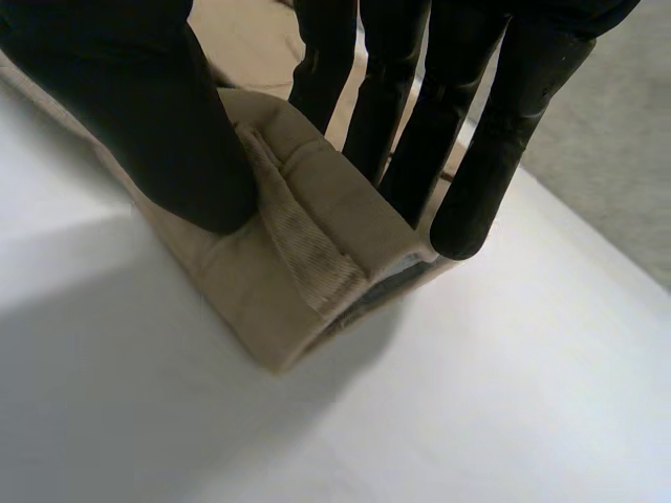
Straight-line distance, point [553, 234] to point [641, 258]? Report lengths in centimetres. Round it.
Roughly 18 centimetres.
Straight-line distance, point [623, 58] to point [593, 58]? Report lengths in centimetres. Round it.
Roughly 3 centimetres.
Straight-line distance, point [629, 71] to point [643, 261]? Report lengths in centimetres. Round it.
Roughly 23 centimetres.
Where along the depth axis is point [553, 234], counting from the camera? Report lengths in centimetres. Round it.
Depth: 45 centimetres.
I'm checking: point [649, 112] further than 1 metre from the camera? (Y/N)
N
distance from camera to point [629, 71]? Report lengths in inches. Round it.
About 19 inches.
